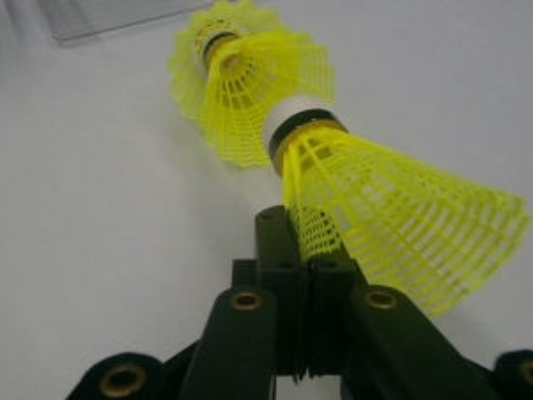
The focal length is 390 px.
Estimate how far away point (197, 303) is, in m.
0.151
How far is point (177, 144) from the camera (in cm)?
20.3
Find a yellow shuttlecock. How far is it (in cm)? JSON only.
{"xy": [245, 62], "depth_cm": 20.8}
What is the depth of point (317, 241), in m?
0.088
